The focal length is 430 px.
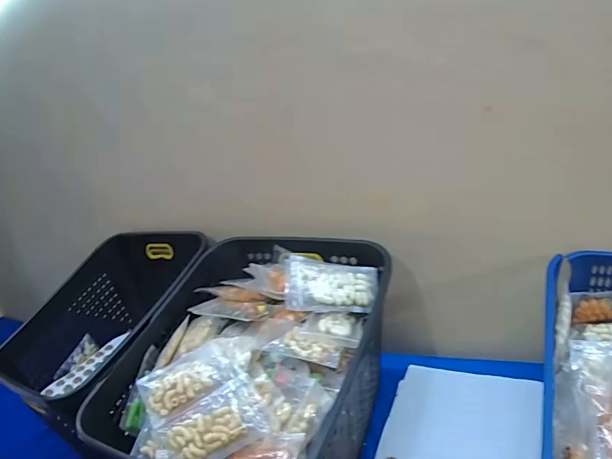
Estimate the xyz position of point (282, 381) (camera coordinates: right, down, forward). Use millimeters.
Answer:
(-43, 230, 644)

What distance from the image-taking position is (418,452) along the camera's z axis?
75.8 cm

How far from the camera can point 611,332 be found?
665 mm

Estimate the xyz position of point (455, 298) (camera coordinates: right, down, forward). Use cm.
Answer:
(32.7, 15.1, 89.7)

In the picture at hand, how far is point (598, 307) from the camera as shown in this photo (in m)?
0.727

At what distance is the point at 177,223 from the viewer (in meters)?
1.132

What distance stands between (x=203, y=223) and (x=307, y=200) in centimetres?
30.5

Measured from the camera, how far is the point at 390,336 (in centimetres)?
99.3

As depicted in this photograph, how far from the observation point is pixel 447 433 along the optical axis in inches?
30.58

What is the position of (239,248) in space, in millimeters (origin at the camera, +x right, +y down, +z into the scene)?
(-153, 38, 987)

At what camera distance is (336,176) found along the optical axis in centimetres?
89.9

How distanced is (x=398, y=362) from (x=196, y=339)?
1.669ft

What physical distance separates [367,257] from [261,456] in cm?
43.9

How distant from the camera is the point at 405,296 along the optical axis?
0.941 metres

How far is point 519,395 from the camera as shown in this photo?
31.71 inches
